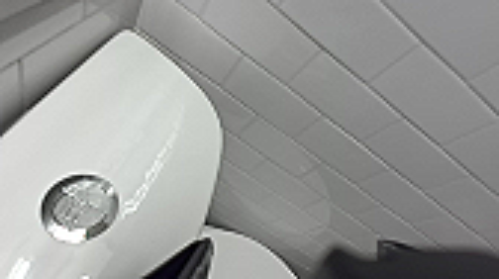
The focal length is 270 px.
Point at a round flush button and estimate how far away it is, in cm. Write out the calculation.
Pixel: (78, 209)
Opposite edges: (80, 176), (80, 241)
Size in pixels = 241 − 176 = 65 px
True size ≈ 6.0 cm
Distance = focal length × true size ÷ size in pixels = 270 × 6.0 ÷ 65 = 24.9 cm
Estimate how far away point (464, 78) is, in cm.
32.3
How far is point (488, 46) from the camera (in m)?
0.294
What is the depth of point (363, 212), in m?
0.557
